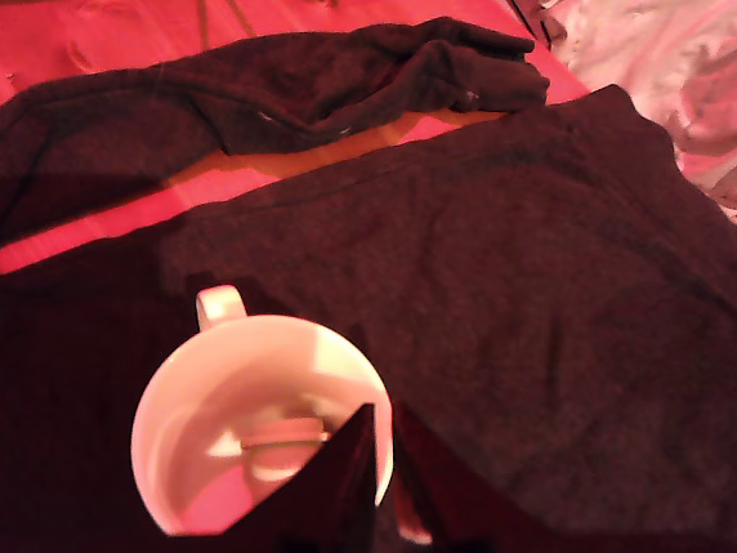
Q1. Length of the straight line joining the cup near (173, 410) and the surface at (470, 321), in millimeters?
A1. My estimate is 166mm.

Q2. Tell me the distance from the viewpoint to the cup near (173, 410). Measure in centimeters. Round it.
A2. I'd say 19cm.

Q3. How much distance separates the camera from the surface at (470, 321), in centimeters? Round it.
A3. The surface at (470, 321) sits about 31cm away.

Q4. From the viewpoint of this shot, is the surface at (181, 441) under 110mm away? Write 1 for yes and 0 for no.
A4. 0

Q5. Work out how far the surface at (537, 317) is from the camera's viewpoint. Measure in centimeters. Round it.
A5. It's roughly 32cm from the lens.

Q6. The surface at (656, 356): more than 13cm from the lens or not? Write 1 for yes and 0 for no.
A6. 1

